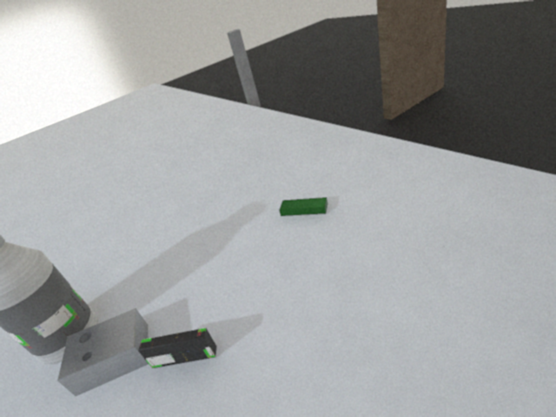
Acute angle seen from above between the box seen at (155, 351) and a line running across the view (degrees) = 2
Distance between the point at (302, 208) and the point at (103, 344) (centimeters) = 24
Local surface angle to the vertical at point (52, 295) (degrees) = 0
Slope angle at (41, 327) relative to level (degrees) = 90
